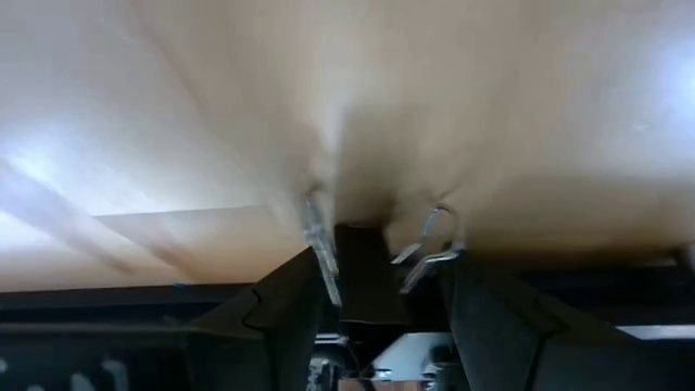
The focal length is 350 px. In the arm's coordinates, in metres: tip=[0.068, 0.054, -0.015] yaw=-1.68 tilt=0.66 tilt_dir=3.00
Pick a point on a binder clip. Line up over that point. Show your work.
Binder clip: pixel (369, 285)
Going straight down, the gripper lands at: (383, 260)
Offset right in the image ~ -0.006 m
Offset up in the image ~ 0.024 m (measured in the arm's xy plane; from this camera angle, the point appears below the landing spot)
Image right, in the arm's axes = (cos(yaw), sin(yaw)) = (cos(-1.68), sin(-1.68)) = (-0.109, -0.994)
Image up, in the arm's axes = (-sin(yaw), cos(yaw)) = (0.994, -0.109)
Move = offset right * image right + offset up * image up = -0.006 * (-0.109, -0.994) + 0.024 * (0.994, -0.109) = (0.025, 0.003) m
Target = tip + move = (0.068, 0.054) + (0.025, 0.003) = (0.093, 0.057) m
Length of the move = sqrt(0.025**2 + 0.003**2) = 0.025 m
Lined up already (within 0.02 m)? 0.025 >= 0.02, so no
